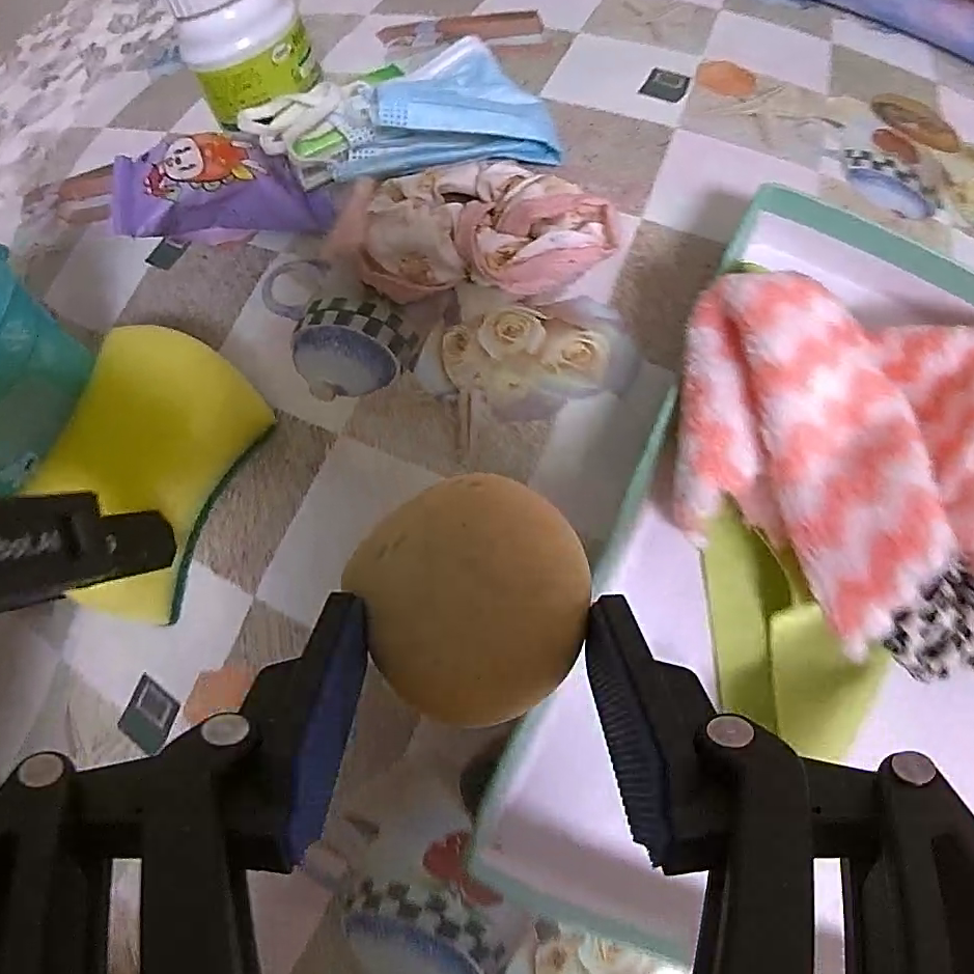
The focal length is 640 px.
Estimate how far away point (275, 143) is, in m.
0.24
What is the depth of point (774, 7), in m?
0.28
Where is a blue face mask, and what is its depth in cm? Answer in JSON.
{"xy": [454, 110], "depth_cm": 21.8}
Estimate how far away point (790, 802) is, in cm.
6.0
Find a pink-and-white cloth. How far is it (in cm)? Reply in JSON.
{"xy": [898, 456], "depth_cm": 12.8}
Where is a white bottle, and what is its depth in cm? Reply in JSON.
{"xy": [241, 35], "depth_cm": 22.3}
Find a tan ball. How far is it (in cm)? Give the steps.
Location: (471, 579)
Edge pixels: (378, 668), (574, 531)
Span in the image = sqrt((574 - 378)^2 + (668 - 531)^2) = 239 px
Physical span: about 4.7 cm
Distance = focal length * physical span / span in the image = 640 * 4.7 / 239 = 12.6 cm
